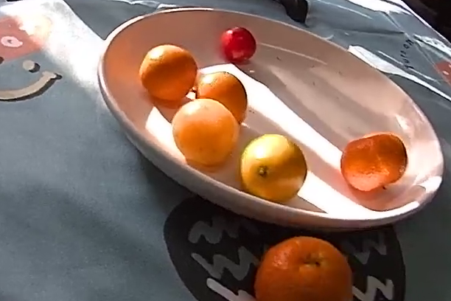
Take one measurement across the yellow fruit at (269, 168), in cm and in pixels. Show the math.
Real size: about 3.6 cm
Endpoints: (240, 168), (306, 168)
Size in the image = 306 - 240 = 66 px
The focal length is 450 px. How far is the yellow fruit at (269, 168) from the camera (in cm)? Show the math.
Distance from the camera = focal length * real size / size in the image = 450 * 3.6 / 66 = 24.5 cm
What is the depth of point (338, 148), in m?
0.331
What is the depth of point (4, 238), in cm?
19.9
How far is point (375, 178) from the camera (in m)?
0.272
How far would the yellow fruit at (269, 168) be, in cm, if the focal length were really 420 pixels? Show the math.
Distance from the camera = focal length * real size / size in the image = 420 * 3.6 / 66 = 22.9 cm
